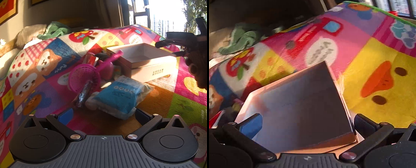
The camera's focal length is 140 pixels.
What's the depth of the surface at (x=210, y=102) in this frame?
around 18.4 in
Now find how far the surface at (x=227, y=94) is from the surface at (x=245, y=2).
around 37.0 in
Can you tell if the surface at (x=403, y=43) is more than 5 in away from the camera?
yes
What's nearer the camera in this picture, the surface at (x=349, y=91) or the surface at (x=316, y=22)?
the surface at (x=349, y=91)
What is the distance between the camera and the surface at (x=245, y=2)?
around 37.6 in
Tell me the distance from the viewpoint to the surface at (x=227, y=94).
around 17.0 in
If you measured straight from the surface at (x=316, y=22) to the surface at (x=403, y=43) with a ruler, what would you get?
around 9.6 in
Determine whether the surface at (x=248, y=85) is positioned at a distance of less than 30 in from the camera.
yes
